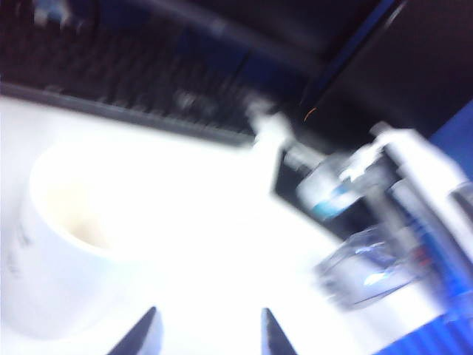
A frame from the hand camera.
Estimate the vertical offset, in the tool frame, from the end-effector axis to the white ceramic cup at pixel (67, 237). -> down by 2.4 centimeters
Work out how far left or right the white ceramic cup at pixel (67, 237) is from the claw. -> left by 7.5 centimeters
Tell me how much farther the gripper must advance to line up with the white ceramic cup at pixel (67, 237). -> 6.2 centimeters
